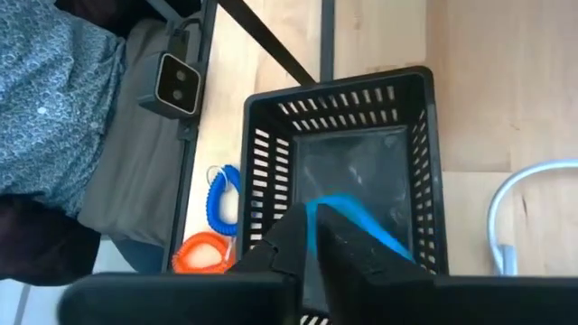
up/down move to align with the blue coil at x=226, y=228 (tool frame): down 78 millimetres
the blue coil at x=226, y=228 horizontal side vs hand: left
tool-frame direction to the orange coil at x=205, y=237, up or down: down
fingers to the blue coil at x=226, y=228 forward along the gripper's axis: 109 millimetres
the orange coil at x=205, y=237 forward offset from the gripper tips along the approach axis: 115 millimetres
